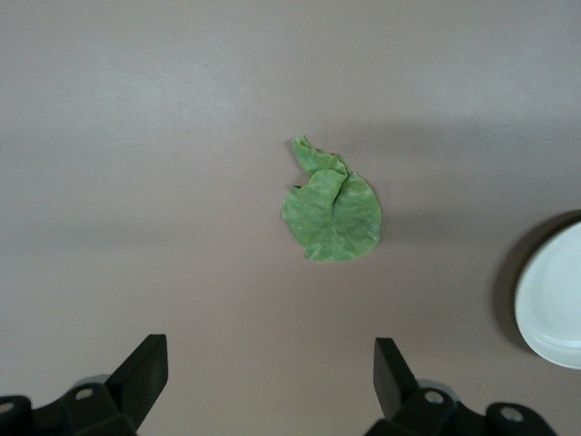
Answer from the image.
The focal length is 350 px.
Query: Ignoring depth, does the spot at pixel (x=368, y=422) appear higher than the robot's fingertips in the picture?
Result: no
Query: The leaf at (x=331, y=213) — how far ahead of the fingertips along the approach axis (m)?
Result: 0.232
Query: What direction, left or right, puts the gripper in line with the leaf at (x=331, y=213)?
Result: right
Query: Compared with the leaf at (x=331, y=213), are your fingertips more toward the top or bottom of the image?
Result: bottom
